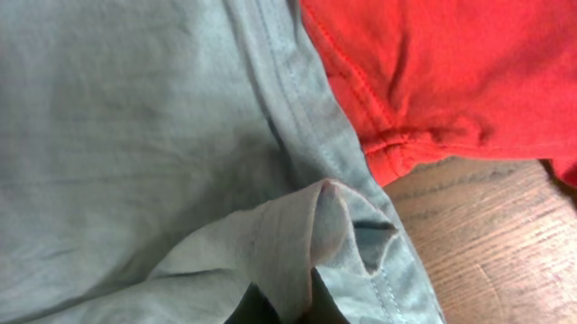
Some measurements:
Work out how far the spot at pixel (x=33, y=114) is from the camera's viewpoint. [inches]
The spot at pixel (x=33, y=114) sits about 6.5 inches away.
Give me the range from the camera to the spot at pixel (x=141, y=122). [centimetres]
14.9 centimetres, roughly.
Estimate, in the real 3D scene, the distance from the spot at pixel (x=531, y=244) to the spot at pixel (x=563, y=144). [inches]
approx 1.8 inches
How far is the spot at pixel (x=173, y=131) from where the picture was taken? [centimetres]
Roughly 14.5 centimetres from the viewpoint.
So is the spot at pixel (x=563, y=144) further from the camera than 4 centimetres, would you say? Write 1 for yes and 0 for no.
1
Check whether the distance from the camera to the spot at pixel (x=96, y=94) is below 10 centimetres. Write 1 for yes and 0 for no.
0
